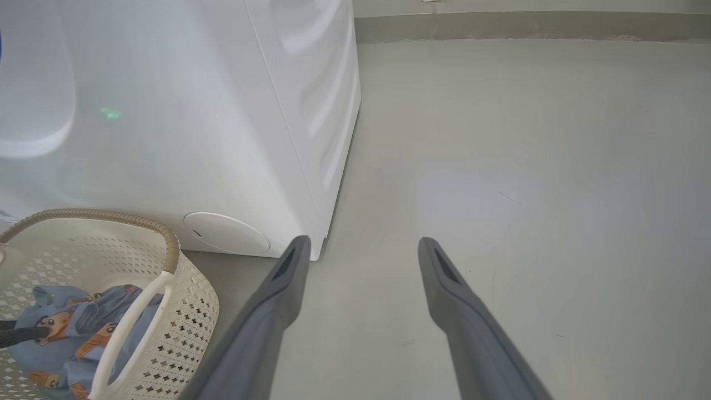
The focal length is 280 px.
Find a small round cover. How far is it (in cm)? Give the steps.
Position in the image: (226, 233)
Edge pixels: (183, 220), (269, 249)
Span in the image = √((269 - 183)² + (249 - 220)²) = 91 px
Physical span ≈ 10.4 cm
Depth = focal length × physical span / span in the image = 280 × 10.4 / 91 = 32.0 cm
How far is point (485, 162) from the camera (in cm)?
46.7
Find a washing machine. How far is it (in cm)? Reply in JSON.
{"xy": [166, 110], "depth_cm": 19.5}
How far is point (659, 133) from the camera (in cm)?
45.9
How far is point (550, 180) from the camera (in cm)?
42.5
